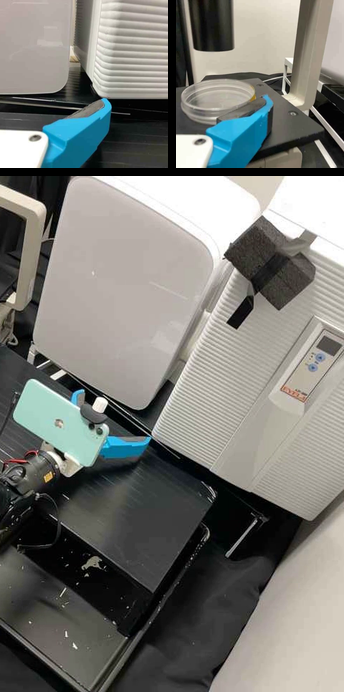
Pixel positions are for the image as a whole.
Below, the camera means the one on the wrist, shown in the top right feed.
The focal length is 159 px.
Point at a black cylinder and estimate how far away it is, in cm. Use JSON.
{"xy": [211, 25], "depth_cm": 14.4}
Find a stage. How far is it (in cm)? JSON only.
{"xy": [293, 131], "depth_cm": 15.3}
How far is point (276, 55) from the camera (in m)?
0.884
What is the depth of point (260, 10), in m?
0.783
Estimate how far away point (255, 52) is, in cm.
86.4
